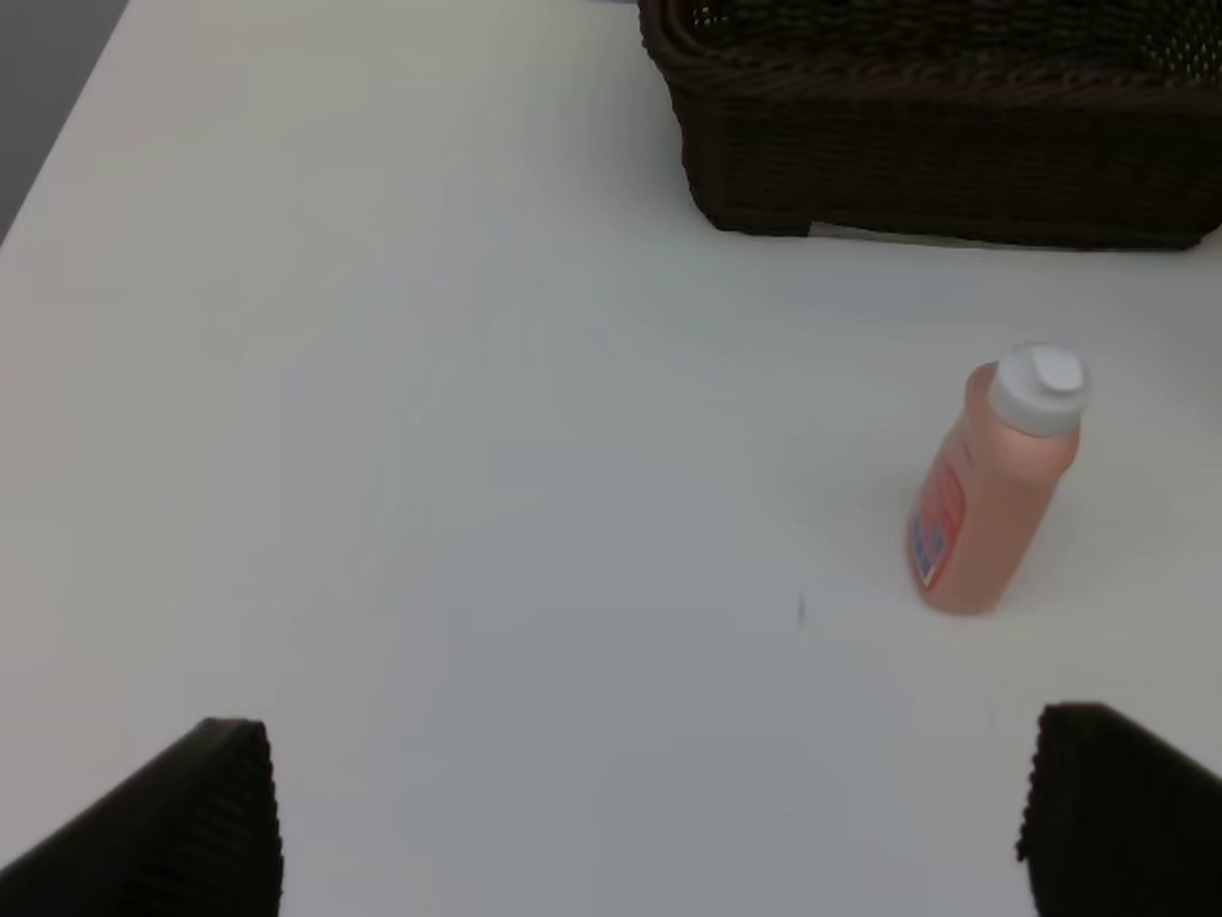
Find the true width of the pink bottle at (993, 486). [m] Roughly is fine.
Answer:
around 0.04 m
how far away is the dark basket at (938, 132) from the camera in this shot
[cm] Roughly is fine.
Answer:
around 46 cm
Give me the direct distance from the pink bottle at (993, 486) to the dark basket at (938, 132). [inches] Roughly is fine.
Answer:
around 7 in
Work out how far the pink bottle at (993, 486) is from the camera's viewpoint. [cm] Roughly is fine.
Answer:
around 35 cm
